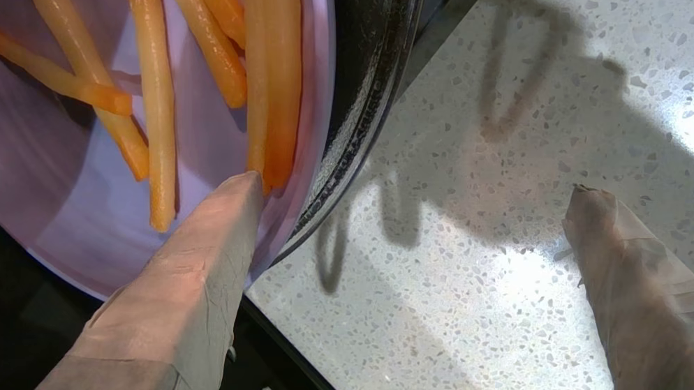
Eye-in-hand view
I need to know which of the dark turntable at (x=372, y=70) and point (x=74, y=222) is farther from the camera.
Point (x=74, y=222), by depth.

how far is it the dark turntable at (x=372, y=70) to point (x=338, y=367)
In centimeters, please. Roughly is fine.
That's roughly 19 centimeters.

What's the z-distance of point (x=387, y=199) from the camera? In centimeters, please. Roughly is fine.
That's 20 centimeters.

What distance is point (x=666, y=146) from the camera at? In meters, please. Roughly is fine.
0.15 meters from the camera.

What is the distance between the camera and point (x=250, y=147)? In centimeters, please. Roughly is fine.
It's about 14 centimeters away.

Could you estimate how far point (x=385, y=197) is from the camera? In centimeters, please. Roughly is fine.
About 20 centimeters.

